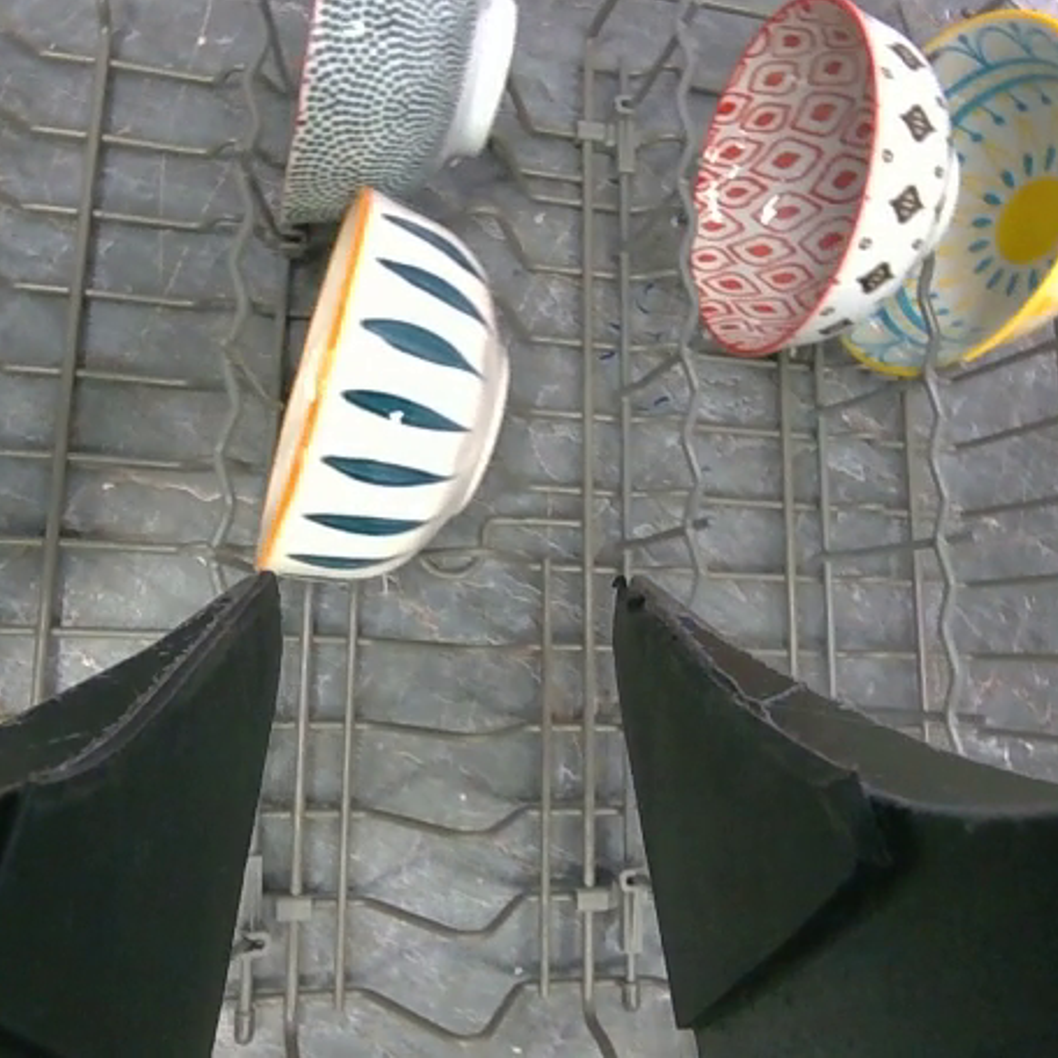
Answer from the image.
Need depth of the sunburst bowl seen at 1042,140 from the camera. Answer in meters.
0.325 m

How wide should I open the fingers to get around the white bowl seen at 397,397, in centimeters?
5.4 cm

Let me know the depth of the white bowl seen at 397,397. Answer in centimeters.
21.2 cm

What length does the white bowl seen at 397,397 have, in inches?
3.7 in

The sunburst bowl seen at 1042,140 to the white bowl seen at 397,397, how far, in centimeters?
27.5 cm

